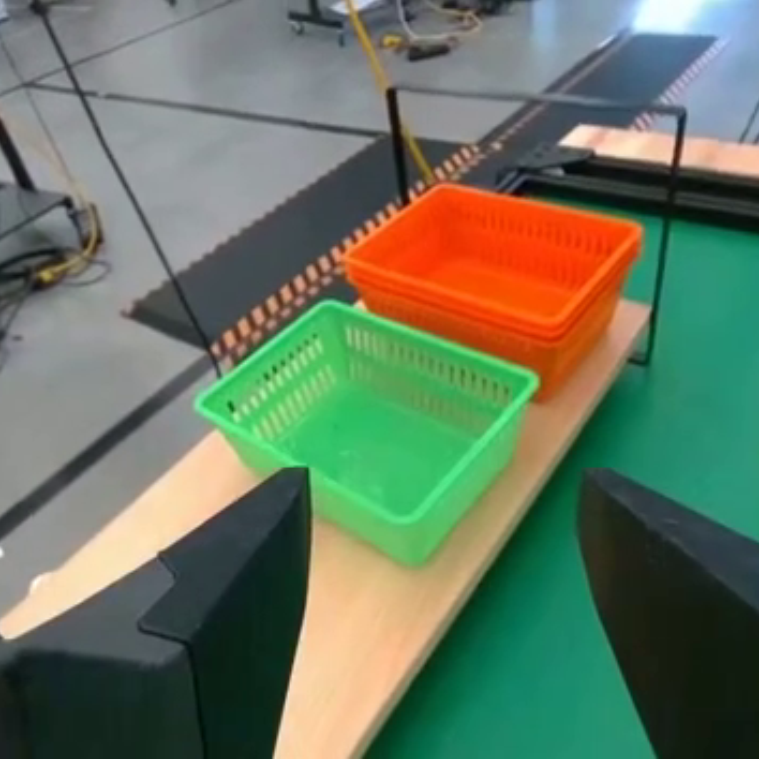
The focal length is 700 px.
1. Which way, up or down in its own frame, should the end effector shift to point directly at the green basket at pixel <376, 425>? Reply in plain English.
To aim directly at the green basket at pixel <376, 425>, the end effector must shift, in its own frame, down.
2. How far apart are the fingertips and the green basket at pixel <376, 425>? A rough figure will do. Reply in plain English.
The green basket at pixel <376, 425> sits 31 cm from the gripper's fingertips.
